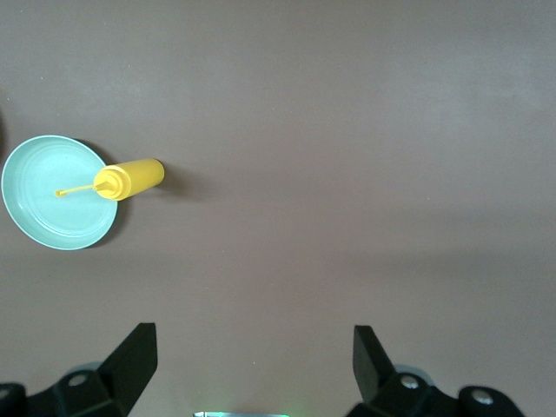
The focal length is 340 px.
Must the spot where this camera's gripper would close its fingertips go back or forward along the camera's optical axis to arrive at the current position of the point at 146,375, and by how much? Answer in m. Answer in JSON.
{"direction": "back", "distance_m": 0.025}

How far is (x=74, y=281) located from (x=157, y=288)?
16.1 cm

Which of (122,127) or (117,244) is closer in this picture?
(122,127)

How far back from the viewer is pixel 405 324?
24.60 inches

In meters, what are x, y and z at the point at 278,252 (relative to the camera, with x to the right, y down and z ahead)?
(-0.003, 0.075, 0.600)

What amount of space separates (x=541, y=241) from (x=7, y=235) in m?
0.960

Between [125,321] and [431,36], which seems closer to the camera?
[431,36]

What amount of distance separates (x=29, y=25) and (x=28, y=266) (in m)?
0.417

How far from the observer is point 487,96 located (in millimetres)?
531

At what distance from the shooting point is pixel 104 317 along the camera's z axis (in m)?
0.645

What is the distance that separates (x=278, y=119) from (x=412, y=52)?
9.16 inches

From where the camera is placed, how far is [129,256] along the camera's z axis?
61.4cm

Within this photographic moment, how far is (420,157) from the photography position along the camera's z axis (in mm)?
556

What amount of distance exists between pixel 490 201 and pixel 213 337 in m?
0.557

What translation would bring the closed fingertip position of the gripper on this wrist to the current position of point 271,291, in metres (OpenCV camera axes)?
(-0.005, 0.090, 0.454)

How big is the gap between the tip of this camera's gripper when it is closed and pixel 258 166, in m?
0.426

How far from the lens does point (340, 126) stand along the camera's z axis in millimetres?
549

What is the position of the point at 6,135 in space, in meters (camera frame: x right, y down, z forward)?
(-0.471, -0.128, 0.573)

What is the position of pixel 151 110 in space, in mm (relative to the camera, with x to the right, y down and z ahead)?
(-213, -164, 554)

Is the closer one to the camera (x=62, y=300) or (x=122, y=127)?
(x=122, y=127)

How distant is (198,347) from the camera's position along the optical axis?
65.2 centimetres

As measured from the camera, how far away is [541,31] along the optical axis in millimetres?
509

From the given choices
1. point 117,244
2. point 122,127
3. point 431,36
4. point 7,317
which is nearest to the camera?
point 431,36

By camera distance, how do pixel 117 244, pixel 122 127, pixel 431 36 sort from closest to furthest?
pixel 431 36
pixel 122 127
pixel 117 244

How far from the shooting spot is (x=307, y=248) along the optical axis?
597mm

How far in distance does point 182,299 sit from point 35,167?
0.345m

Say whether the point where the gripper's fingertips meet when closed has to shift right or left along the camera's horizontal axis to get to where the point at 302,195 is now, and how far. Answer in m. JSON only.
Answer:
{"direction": "right", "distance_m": 0.049}
